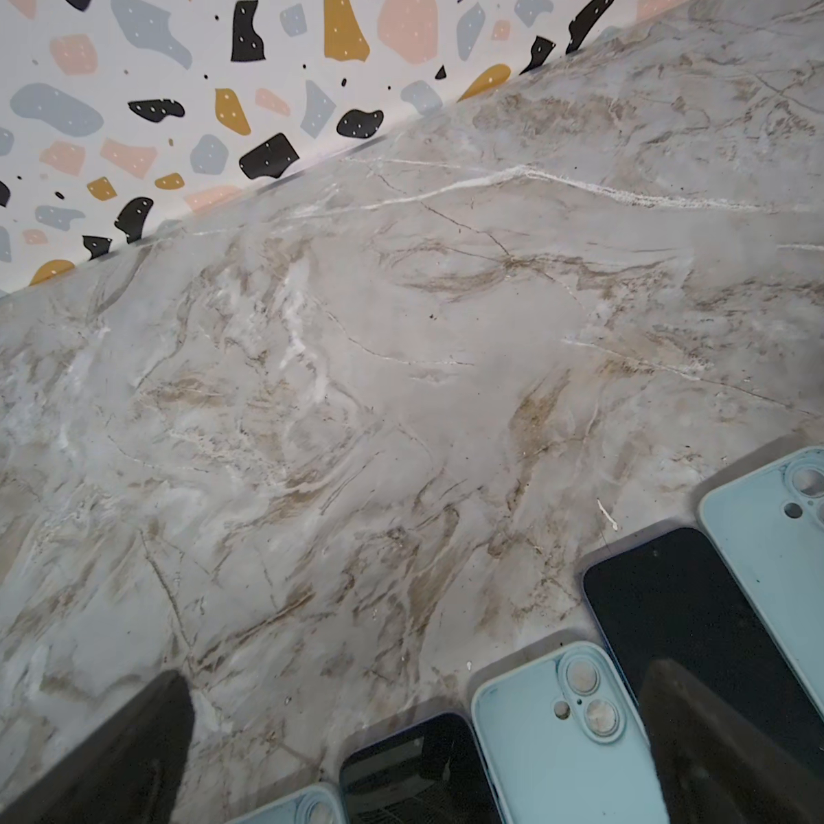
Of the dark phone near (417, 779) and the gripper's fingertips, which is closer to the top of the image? the gripper's fingertips
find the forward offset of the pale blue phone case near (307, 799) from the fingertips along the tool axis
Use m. 0.072 m
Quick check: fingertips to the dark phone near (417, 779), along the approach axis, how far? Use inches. 2.8 in
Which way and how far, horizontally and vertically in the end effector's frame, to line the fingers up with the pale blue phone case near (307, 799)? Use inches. 2.1 in left, 6.8 in down
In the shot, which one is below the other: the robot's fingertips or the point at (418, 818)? the point at (418, 818)
